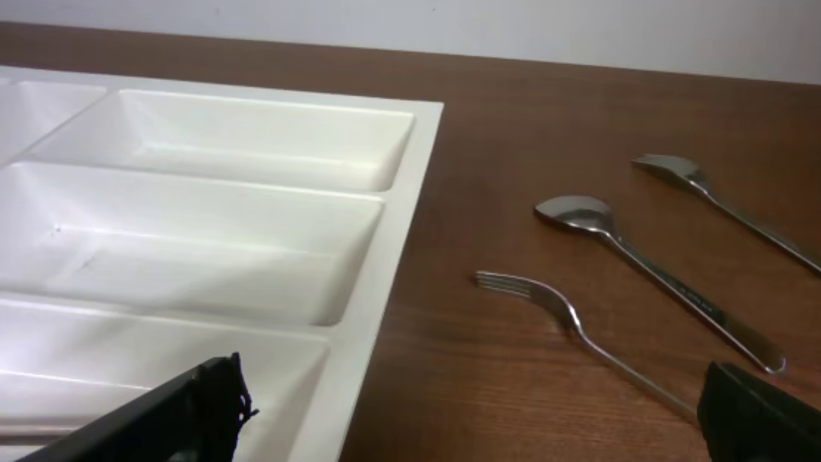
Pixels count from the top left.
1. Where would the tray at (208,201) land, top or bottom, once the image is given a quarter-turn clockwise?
top
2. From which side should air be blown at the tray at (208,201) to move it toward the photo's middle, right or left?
left
